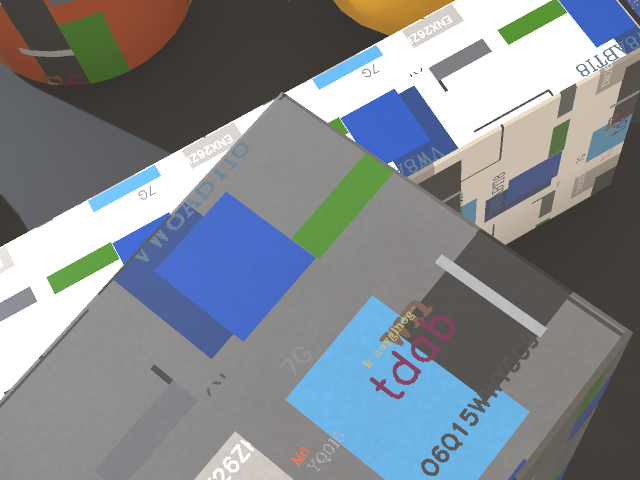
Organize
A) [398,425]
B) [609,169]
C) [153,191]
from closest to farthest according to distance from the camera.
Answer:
[398,425] < [153,191] < [609,169]

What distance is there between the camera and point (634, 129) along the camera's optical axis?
1.232ft

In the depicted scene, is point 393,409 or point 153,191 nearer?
point 393,409

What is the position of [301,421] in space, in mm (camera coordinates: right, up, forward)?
(-2, -23, 143)

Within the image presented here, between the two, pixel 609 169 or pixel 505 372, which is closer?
pixel 505 372

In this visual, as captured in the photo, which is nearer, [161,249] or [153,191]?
[161,249]

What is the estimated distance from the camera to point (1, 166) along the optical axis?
1.297ft

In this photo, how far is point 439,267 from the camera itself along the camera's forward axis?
0.149 meters

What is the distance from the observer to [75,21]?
14.32 inches

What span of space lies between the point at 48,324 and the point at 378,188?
0.146 meters

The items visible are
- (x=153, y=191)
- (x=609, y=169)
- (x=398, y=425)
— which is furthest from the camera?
(x=609, y=169)

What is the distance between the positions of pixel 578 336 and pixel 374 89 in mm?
159

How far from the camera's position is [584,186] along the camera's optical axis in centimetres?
35.6

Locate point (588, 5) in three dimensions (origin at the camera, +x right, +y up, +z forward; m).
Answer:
(0.070, 0.061, 0.296)

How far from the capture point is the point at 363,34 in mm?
401

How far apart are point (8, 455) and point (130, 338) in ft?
0.070

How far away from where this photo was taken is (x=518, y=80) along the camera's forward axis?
0.289 metres

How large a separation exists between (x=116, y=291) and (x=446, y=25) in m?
0.169

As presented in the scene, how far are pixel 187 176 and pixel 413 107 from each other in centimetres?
6.0

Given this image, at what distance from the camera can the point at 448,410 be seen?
0.142m

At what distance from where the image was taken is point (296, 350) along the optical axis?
14.7 centimetres

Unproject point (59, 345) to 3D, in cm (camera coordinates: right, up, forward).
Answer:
(-3.5, -1.4, 15.1)
